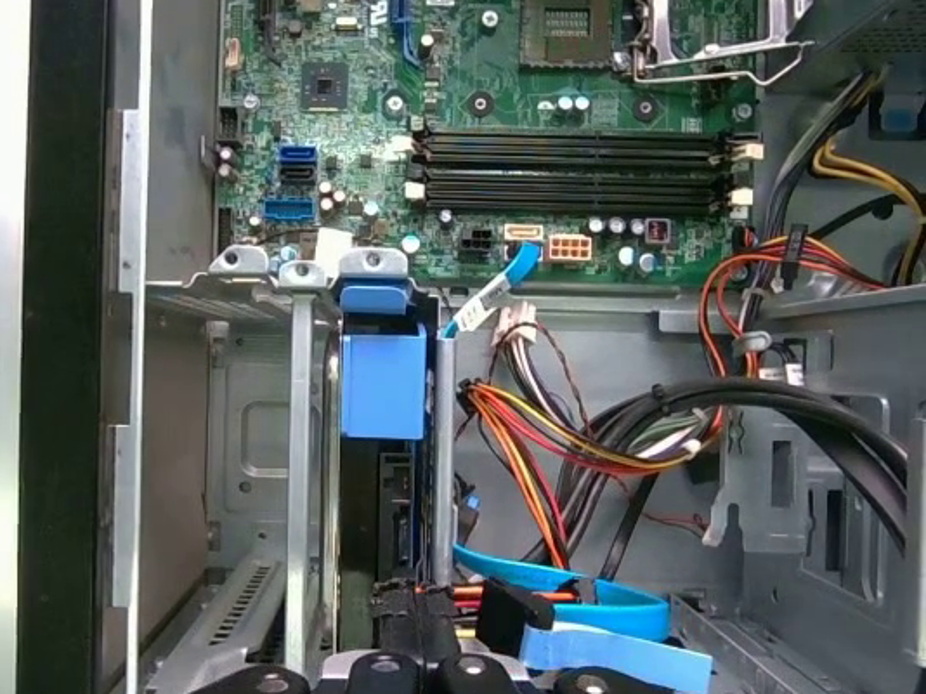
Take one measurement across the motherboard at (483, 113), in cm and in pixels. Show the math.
Real span ≈ 24.2 cm
Edge pixels: (221, 113), (756, 113)
Span in the image = 756 - 221 = 535 px
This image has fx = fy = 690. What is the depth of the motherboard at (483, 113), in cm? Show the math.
Distance from the camera = focal length × real span / span in the image = 690 × 24.2 / 535 = 31.2 cm
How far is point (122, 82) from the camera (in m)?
0.164
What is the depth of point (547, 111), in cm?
31.0
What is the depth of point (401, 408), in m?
0.174
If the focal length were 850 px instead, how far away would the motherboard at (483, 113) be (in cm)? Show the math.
Distance from the camera = focal length × real span / span in the image = 850 × 24.2 / 535 = 38.4 cm
